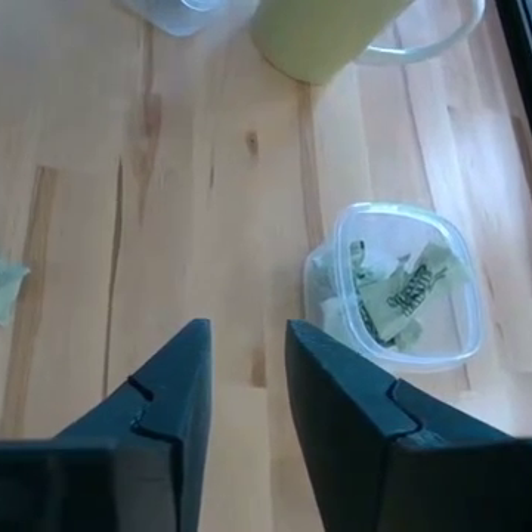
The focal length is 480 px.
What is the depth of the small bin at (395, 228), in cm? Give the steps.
Physical span ≈ 9.2 cm
Opposite edges: (305, 288), (476, 288)
Span in pixels = 476 - 305 = 171 px
Distance from the camera = focal length × physical span / span in pixels = 480 × 9.2 / 171 = 25.8 cm
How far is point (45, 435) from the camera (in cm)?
21.3
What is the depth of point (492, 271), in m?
0.348
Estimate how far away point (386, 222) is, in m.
0.258
